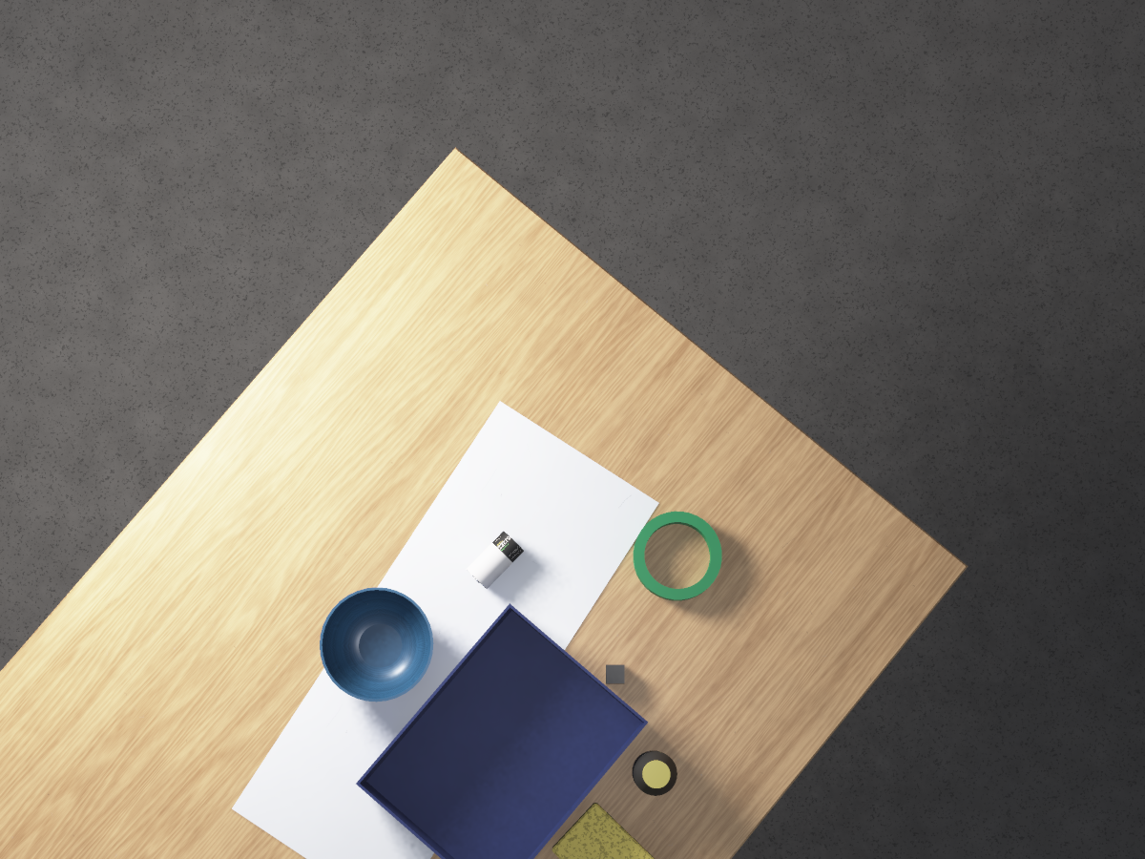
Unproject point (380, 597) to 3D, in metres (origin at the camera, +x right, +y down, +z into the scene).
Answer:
(-0.218, 0.191, 2.308)

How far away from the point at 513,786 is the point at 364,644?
23.4 cm

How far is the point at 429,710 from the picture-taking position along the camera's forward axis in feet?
7.59

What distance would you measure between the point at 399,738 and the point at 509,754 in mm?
133

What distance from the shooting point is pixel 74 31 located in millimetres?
3411

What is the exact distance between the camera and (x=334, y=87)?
339.7 centimetres

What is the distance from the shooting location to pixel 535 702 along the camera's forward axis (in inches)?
91.12

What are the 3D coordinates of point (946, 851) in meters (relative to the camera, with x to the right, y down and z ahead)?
(0.591, 0.668, 3.224)

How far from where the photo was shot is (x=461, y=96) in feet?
11.14

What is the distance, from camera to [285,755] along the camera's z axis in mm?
2309

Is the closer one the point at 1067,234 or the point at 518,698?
the point at 518,698

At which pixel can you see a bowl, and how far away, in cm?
[376, 644], 232.3 cm

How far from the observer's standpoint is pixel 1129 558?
129.45 inches

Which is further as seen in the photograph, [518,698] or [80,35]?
[80,35]

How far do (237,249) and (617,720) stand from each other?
53.62 inches

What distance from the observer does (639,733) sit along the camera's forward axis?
2314mm

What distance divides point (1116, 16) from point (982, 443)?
2.497ft
